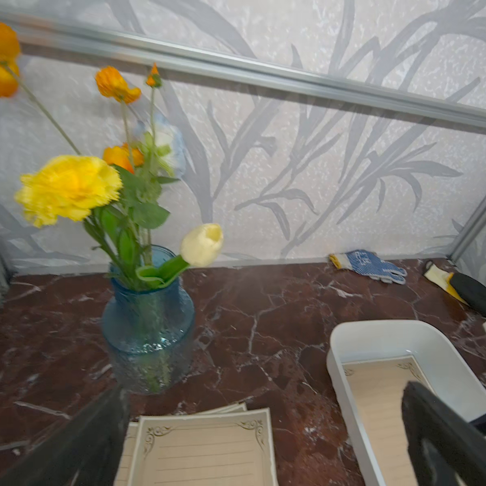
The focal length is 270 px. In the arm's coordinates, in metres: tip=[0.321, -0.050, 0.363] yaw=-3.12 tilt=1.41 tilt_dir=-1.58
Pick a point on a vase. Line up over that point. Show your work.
Vase: at (146, 318)
Going straight down, the gripper lands: below the picture
Error right in the picture ~ -0.110 m
Error up in the picture ~ 0.174 m
Picture right, in the arm's axes = (cos(yaw), sin(yaw)) = (cos(-3.12), sin(-3.12)) = (-1.000, -0.022)
Picture up, in the arm's axes = (-sin(yaw), cos(yaw)) = (0.022, -1.000)
Move = error right * picture right + error up * picture up = -0.110 * (-1.000, -0.022) + 0.174 * (0.022, -1.000) = (0.114, -0.172) m
New position = tip + move = (0.321, -0.050) + (0.114, -0.172) = (0.435, -0.222) m
Distance to move = sqrt(0.114**2 + (-0.172)**2) = 0.206 m
Lined up already (within 0.02 m)? 0.206 >= 0.02, so no
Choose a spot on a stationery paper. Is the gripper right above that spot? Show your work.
Stationery paper: at (211, 411)
Going straight down, the gripper lands: below the picture
Error right in the picture ~ -0.013 m
Error up in the picture ~ 0.144 m
Picture right, in the arm's axes = (cos(yaw), sin(yaw)) = (cos(-3.12), sin(-3.12)) = (-1.000, -0.022)
Picture up, in the arm's axes = (-sin(yaw), cos(yaw)) = (0.022, -1.000)
Move = error right * picture right + error up * picture up = -0.013 * (-1.000, -0.022) + 0.144 * (0.022, -1.000) = (0.016, -0.144) m
New position = tip + move = (0.321, -0.050) + (0.016, -0.144) = (0.337, -0.194) m
Distance to move = sqrt(0.016**2 + (-0.144)**2) = 0.145 m
Lined up (within 0.02 m)? 0.145 >= 0.02, so no
